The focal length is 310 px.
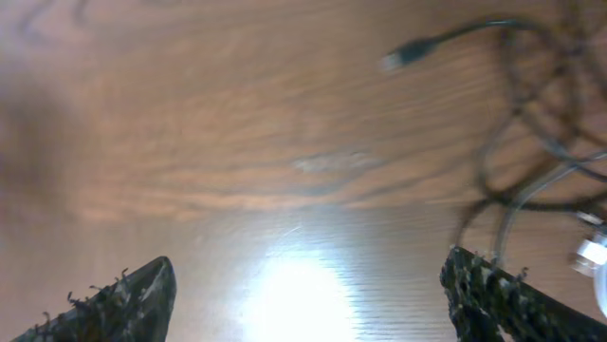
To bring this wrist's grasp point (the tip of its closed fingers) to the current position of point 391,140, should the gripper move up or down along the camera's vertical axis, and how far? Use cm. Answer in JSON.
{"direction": "up", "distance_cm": 6.2}

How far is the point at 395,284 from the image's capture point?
0.29 m

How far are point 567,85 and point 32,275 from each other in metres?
0.62

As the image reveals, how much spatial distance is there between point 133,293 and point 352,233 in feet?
0.80

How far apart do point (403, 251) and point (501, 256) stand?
82 millimetres

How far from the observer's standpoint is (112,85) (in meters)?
0.36

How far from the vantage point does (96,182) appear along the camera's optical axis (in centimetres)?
36.8

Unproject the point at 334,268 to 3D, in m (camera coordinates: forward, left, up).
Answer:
(0.303, -0.033, -0.097)

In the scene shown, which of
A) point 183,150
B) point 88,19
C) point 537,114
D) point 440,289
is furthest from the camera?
point 88,19

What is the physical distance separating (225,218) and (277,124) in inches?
4.48

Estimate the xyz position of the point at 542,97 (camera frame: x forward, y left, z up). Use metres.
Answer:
(0.254, -0.202, 0.060)

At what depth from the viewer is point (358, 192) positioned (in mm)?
294

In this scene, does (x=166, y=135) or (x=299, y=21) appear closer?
(x=299, y=21)

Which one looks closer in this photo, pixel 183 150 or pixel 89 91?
pixel 183 150

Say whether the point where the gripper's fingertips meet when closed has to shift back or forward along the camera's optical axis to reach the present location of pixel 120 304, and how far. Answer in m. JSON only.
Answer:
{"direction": "back", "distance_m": 0.028}

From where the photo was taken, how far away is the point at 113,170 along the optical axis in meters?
0.36

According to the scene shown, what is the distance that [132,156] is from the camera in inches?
13.94

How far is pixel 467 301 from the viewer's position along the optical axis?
3.32 inches

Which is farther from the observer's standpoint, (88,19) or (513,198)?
(88,19)

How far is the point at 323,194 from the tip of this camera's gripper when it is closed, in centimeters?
20.9

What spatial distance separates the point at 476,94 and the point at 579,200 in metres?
0.12

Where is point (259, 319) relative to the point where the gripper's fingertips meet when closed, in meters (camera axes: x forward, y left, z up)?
(0.231, 0.043, -0.124)

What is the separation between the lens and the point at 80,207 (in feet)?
1.23

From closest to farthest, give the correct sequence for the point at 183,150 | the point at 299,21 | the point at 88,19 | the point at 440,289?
the point at 440,289 → the point at 299,21 → the point at 183,150 → the point at 88,19

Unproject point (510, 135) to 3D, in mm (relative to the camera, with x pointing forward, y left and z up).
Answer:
(261, -180, 29)

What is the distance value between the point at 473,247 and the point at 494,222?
2.8 cm

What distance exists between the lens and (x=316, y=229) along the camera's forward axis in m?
0.31
